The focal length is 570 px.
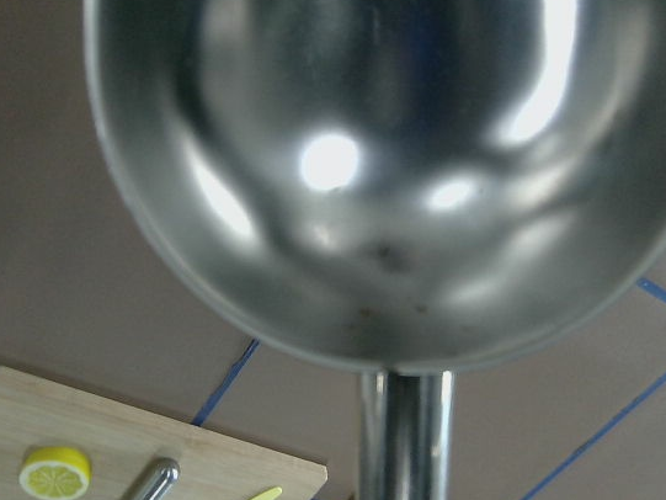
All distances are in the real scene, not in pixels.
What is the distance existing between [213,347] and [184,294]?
2.43 inches

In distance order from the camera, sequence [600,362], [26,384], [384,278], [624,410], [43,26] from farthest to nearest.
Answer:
[624,410]
[600,362]
[26,384]
[43,26]
[384,278]

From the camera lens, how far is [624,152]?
0.319 feet

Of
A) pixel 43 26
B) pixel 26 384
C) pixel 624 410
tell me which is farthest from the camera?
pixel 624 410

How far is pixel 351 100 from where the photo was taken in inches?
4.59

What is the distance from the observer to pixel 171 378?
1.685 ft

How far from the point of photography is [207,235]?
96 mm

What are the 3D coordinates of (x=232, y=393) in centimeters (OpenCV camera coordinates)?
(-9.4, 13.4, 53.1)

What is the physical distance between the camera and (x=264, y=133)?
11.1 cm

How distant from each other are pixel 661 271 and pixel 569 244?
492mm

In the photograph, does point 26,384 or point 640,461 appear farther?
point 640,461

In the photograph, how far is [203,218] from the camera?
0.320ft

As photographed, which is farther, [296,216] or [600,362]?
[600,362]

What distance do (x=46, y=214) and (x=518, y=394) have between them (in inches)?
18.25

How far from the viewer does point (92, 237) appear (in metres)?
0.430

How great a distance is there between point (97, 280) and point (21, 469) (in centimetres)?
20.6

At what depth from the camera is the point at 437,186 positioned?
4.36 inches

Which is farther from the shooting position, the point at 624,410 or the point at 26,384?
the point at 624,410

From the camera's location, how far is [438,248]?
0.100m

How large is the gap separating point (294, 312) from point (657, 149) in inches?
2.59

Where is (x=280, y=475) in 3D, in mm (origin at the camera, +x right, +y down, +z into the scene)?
(-54, 230, 577)

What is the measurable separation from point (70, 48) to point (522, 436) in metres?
0.557

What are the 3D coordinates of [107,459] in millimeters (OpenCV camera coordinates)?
(-211, 197, 534)
